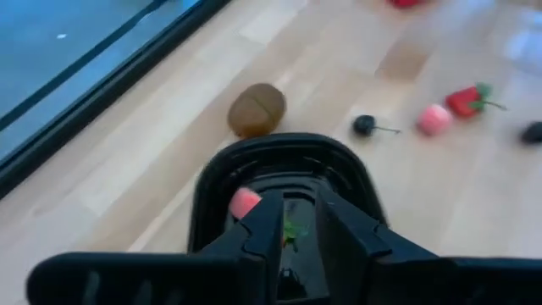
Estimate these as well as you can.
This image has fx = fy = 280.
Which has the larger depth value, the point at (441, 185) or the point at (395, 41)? The point at (395, 41)
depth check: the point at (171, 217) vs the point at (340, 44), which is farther The point at (340, 44)
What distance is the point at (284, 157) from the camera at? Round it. About 10 inches
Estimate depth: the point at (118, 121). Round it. About 13 inches
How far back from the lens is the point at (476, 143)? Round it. About 12 inches
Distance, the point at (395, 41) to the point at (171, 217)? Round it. About 14 inches
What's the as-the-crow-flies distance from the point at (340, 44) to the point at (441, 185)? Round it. About 9 inches
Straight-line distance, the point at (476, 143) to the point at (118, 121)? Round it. About 16 inches
